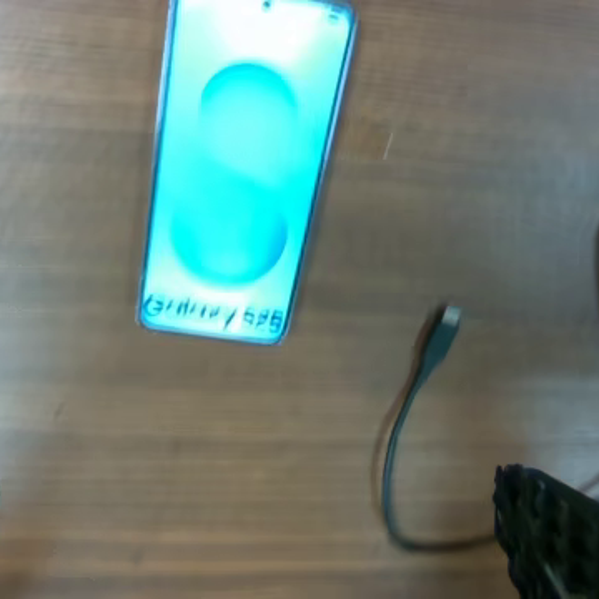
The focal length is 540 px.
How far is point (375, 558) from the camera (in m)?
0.33
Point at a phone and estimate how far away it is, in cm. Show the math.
Position in the image: (257, 60)
Endpoints: (156, 154), (323, 175)
Apparent size = sqrt((323 - 156)^2 + (175 - 154)^2) = 168 px
Actual size ≈ 7.1 cm
Distance from the camera = focal length * actual size / apparent size = 540 * 7.1 / 168 = 22.8 cm
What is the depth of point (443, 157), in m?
0.24
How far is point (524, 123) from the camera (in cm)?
23.7
